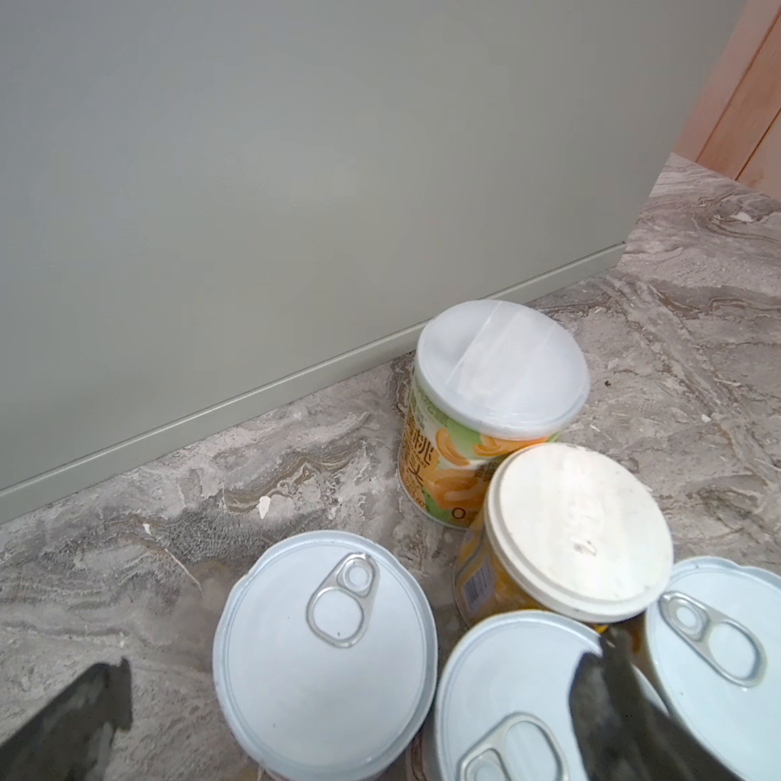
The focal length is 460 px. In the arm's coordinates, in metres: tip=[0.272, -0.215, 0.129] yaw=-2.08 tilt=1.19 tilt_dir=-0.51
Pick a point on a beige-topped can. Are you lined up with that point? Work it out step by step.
Beige-topped can: pixel (567, 548)
Spot straight below the gripper: (337, 740)
Gap right in the picture ≈ 0.081 m
Gap up in the picture ≈ 0.051 m
Picture right, in the arm's axes = (cos(yaw), sin(yaw)) = (cos(-2.08), sin(-2.08)) = (-0.487, -0.873)
Picture up, in the arm's axes = (-sin(yaw), cos(yaw)) = (0.873, -0.487)
Move = gap right × picture right + gap up × picture up = 0.081 × (-0.487, -0.873) + 0.051 × (0.873, -0.487) = (0.005, -0.096) m
Goal = tip + move = (0.272, -0.215) + (0.005, -0.096) = (0.277, -0.311) m
Length of the move = √(0.005² + (-0.096)²) = 0.096 m
Lined up (within 0.02 m)? 0.096 ≥ 0.02, so no
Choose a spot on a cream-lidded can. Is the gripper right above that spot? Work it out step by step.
Cream-lidded can: pixel (503, 384)
Spot straight below the gripper: (337, 740)
Gap right in the picture ≈ 0.070 m
Gap up in the picture ≈ 0.115 m
Picture right, in the arm's axes = (cos(yaw), sin(yaw)) = (cos(-2.08), sin(-2.08)) = (-0.487, -0.873)
Picture up, in the arm's axes = (-sin(yaw), cos(yaw)) = (0.873, -0.487)
Move = gap right × picture right + gap up × picture up = 0.070 × (-0.487, -0.873) + 0.115 × (0.873, -0.487) = (0.066, -0.117) m
Goal = tip + move = (0.272, -0.215) + (0.066, -0.117) = (0.338, -0.332) m
Length of the move = √(0.066² + (-0.117)²) = 0.134 m
Lined up (within 0.02 m)? 0.134 ≥ 0.02, so no
